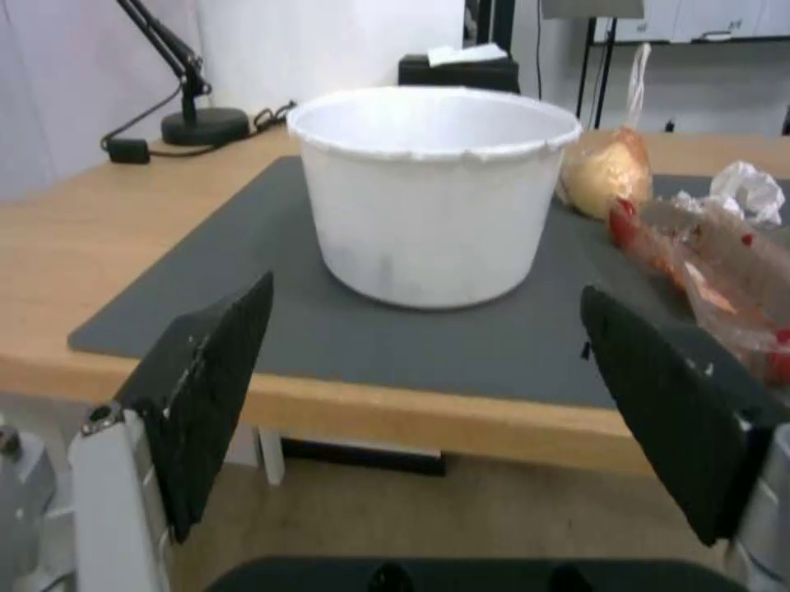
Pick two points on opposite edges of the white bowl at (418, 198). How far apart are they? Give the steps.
Actual size ≈ 18.2 cm
Edges: (309, 198), (551, 198)
Size in the image = 551 − 309 = 242 px
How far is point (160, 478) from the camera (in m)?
0.08
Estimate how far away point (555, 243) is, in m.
0.38
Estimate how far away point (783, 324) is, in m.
0.27
